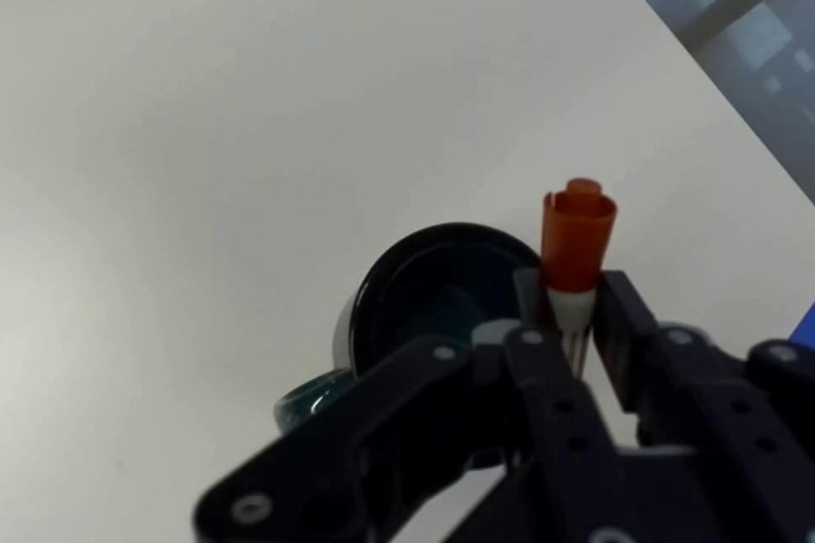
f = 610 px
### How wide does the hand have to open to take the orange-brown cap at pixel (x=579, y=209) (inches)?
~0.7in

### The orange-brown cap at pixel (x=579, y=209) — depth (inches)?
~6.3in

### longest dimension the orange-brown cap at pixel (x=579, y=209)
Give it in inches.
~1.2in

